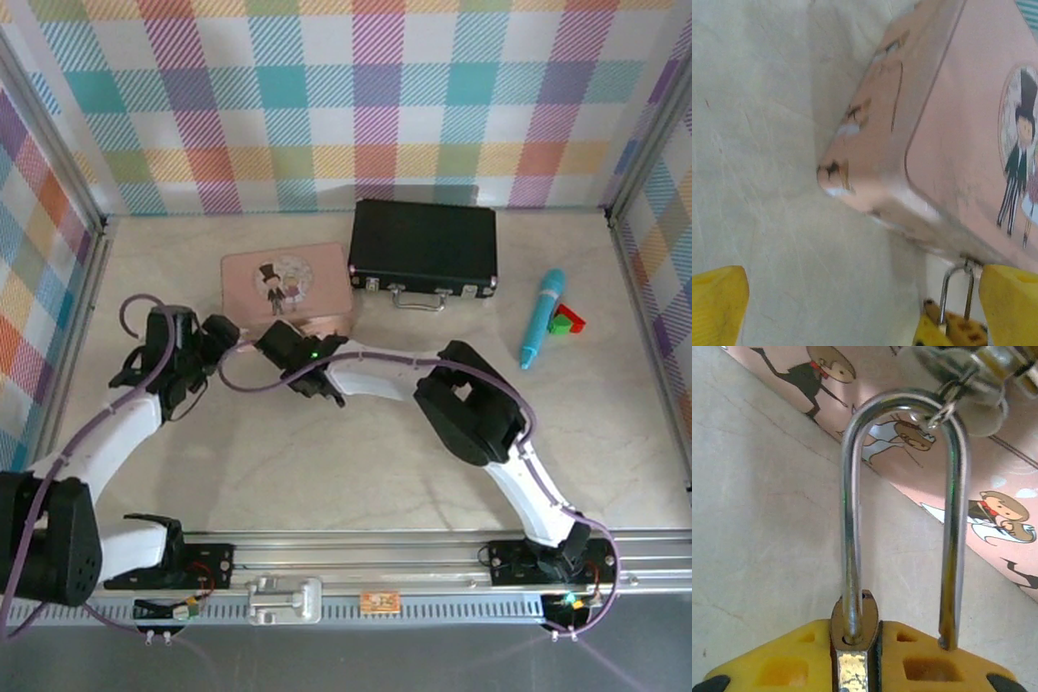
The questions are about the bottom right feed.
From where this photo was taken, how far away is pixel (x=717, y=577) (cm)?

Approx. 9.0 cm.

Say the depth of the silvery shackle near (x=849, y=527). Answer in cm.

Approx. 6.8 cm.

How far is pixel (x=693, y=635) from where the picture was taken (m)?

Approx. 0.087 m.

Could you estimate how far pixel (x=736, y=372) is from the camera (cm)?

Approx. 9.6 cm.

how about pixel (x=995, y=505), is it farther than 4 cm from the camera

Yes.

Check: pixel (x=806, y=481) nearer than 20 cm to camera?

Yes.

